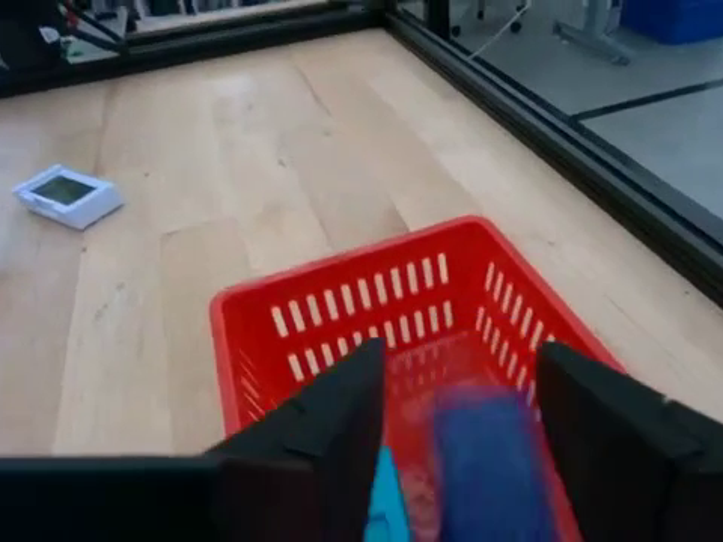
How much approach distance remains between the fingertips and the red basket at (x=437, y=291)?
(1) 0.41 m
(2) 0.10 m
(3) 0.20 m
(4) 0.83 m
2

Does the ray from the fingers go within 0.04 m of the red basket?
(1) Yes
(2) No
1

